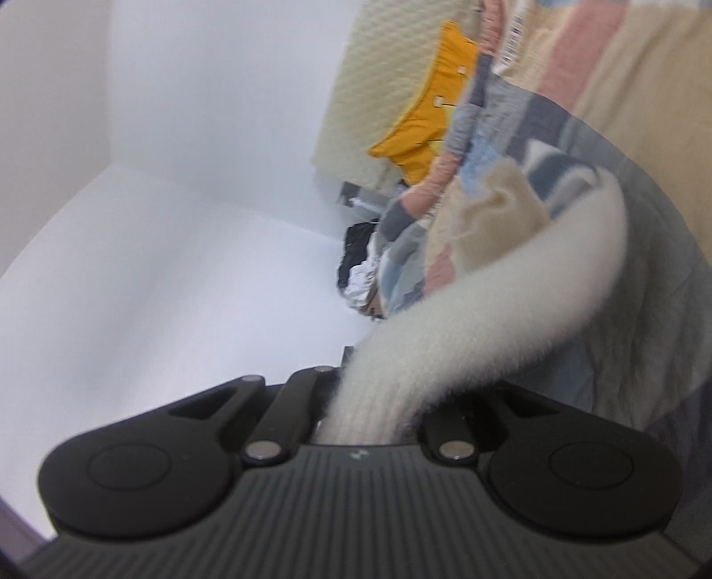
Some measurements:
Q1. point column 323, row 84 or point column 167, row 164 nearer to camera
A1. point column 323, row 84

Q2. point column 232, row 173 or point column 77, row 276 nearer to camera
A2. point column 77, row 276

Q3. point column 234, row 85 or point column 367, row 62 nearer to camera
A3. point column 367, row 62

